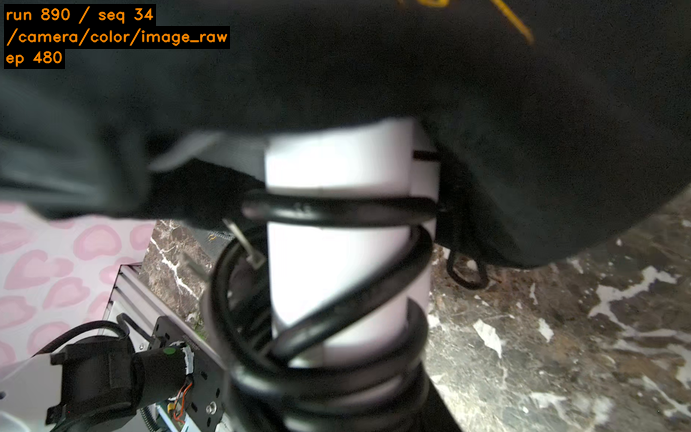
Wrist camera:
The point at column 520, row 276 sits 20.2 cm from the camera.
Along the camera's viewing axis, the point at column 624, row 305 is 17.2 cm out.
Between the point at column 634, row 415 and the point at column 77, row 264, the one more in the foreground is the point at column 634, row 415.
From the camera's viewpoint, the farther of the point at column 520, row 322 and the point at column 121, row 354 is the point at column 121, row 354.
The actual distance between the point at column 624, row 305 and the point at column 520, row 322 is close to 6.3 cm.
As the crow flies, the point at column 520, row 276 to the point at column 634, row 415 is 9.5 cm.
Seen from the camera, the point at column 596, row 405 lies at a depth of 16.9 cm.
